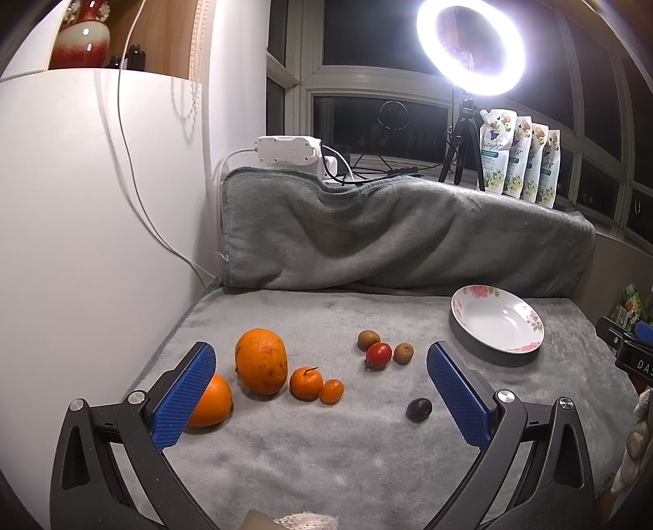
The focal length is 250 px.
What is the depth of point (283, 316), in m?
0.383
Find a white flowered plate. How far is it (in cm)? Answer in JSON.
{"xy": [493, 315], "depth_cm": 36.2}
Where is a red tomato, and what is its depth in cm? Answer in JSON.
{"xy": [379, 354], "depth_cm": 28.6}
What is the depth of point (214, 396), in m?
0.204
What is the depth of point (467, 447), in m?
0.177
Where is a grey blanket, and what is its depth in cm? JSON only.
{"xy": [296, 232], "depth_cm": 42.3}
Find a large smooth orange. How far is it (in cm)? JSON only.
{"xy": [261, 361], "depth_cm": 23.4}
